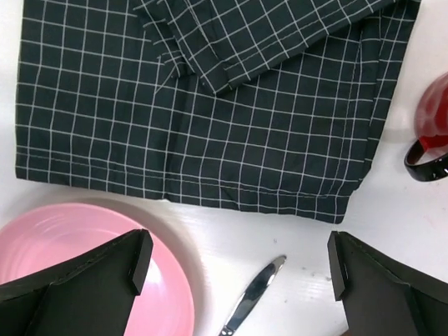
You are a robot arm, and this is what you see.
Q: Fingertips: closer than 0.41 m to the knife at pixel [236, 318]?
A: yes
